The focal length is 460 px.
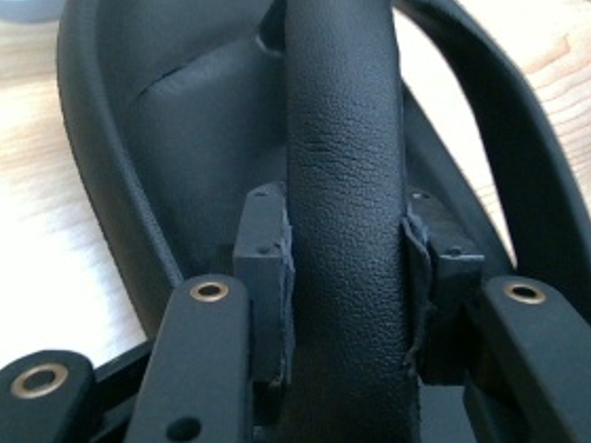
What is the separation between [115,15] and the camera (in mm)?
157

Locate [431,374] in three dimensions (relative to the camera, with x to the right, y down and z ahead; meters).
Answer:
(0.025, 0.028, 0.085)

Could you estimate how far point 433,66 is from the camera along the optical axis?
0.866 ft

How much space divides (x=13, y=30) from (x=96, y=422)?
0.634ft

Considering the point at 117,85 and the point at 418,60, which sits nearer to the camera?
the point at 117,85

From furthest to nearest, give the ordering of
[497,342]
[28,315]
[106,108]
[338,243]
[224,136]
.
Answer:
[224,136]
[28,315]
[106,108]
[338,243]
[497,342]

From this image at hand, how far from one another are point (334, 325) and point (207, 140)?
0.106 m

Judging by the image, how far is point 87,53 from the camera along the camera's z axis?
0.418ft

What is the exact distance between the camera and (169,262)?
10.7cm

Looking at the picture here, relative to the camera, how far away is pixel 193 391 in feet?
0.178

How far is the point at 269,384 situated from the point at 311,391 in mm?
14

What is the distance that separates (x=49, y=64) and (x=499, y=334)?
0.652 ft

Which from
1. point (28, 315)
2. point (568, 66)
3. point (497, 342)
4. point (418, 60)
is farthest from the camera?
point (568, 66)

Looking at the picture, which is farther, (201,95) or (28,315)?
(201,95)

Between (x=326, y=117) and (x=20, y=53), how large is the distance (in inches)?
6.24

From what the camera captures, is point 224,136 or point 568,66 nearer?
point 224,136

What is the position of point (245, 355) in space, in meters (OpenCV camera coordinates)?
(-0.007, 0.018, 0.061)

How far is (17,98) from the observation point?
0.586 ft

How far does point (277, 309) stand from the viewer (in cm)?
7.9

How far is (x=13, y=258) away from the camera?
0.155 metres

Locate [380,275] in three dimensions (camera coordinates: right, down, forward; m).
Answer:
(0.017, 0.011, 0.091)

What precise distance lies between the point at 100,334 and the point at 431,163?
15.9 centimetres

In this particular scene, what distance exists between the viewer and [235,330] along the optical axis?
65 mm
